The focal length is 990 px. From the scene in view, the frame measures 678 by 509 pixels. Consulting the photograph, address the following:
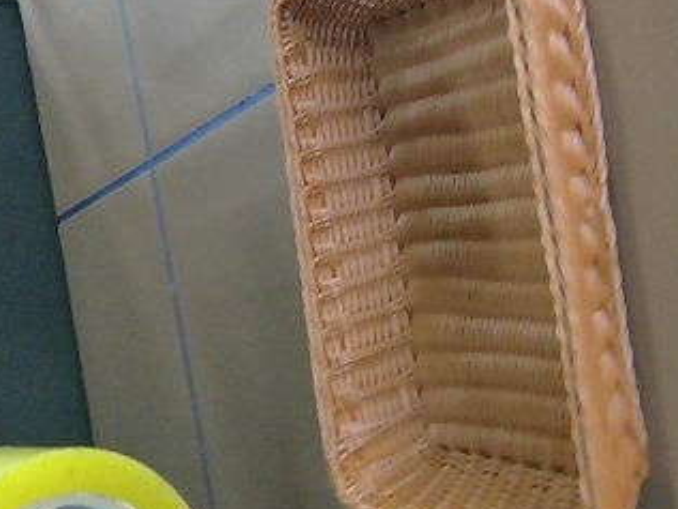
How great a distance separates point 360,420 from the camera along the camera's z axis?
65.6 centimetres

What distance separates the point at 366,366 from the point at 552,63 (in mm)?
266

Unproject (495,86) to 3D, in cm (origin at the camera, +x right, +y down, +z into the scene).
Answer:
(8.7, -9.3, 54.7)

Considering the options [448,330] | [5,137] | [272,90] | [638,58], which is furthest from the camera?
[5,137]

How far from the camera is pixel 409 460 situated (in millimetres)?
652

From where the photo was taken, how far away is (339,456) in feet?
2.14

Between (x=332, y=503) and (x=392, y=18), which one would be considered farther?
(x=332, y=503)

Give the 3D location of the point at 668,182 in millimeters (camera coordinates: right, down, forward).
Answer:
(155, -34, 472)

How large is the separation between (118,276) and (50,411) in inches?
11.51

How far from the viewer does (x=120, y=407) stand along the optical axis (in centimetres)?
127.2

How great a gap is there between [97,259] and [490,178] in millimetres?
803

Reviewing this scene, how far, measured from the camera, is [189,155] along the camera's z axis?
95.7 cm

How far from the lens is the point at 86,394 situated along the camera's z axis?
1406 mm

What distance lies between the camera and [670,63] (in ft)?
1.50

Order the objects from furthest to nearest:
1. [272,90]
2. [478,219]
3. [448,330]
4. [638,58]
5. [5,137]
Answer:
1. [5,137]
2. [272,90]
3. [448,330]
4. [478,219]
5. [638,58]

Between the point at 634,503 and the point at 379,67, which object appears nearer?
the point at 634,503

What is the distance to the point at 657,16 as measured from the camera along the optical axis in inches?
18.09

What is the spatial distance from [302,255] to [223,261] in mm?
294

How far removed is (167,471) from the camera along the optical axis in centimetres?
114.6

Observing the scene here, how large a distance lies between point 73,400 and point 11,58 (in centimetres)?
49.9

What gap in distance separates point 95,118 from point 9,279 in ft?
1.04

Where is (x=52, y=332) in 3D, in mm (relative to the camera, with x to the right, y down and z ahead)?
(-404, 110, 1394)
